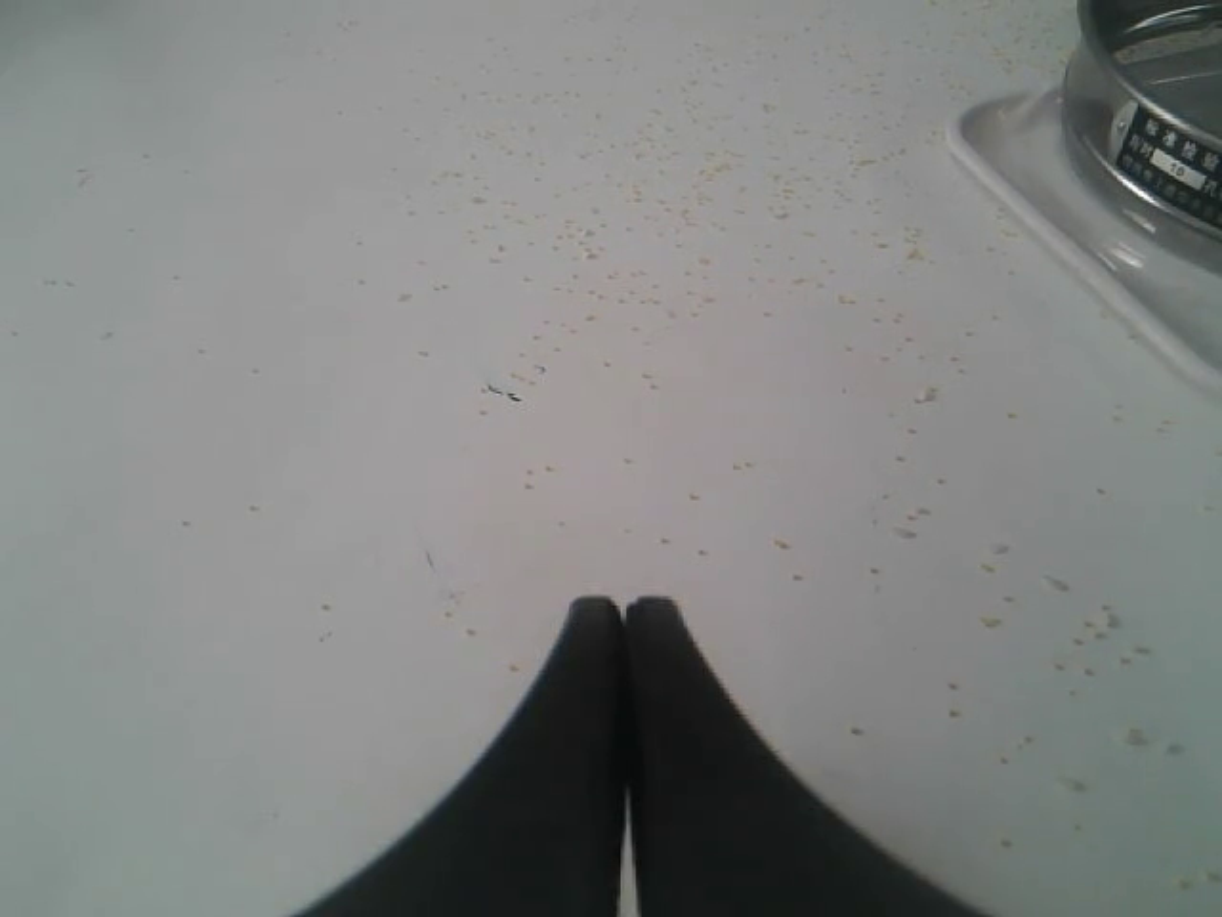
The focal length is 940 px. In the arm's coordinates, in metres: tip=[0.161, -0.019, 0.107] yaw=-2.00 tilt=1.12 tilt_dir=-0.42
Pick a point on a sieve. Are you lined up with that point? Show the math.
Sieve: pixel (1156, 115)
Going straight down, the gripper lands: below the picture
Error right in the picture ≈ 0.179 m
Error up in the picture ≈ 0.234 m
Picture right, in the arm's axes = (cos(yaw), sin(yaw)) = (cos(-2.00), sin(-2.00)) = (-0.416, -0.909)
Picture up, in the arm's axes = (-sin(yaw), cos(yaw)) = (0.909, -0.416)
Move = error right × picture right + error up × picture up = 0.179 × (-0.416, -0.909) + 0.234 × (0.909, -0.416) = (0.138, -0.260) m
New position = tip + move = (0.161, -0.019) + (0.138, -0.260) = (0.299, -0.279) m
Length of the move = √(0.138² + (-0.260)²) = 0.294 m
Lined up (within 0.02 m)? 0.294 ≥ 0.02, so no
